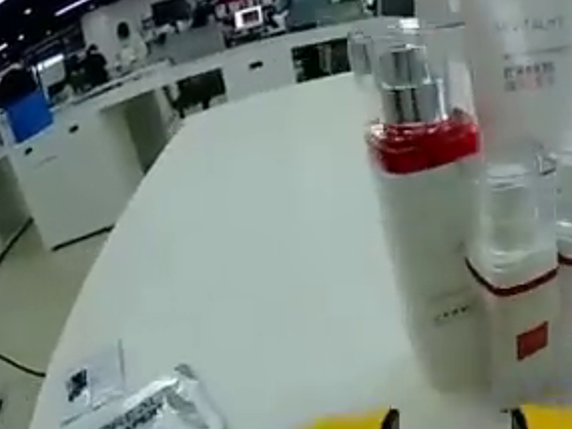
Work out how far the spot at (420, 335) is from the camera's viewpoint. In m, please. Answer in a sentence.
It's roughly 0.179 metres from the lens.

Who's closer to the camera, the spot at (131, 417) or the spot at (119, 207)? Tell me briefly.
Should be the spot at (131, 417).

From the camera's point of view, which is nearer: the spot at (348, 87) or the spot at (434, 183)? Tell me briefly.
the spot at (434, 183)

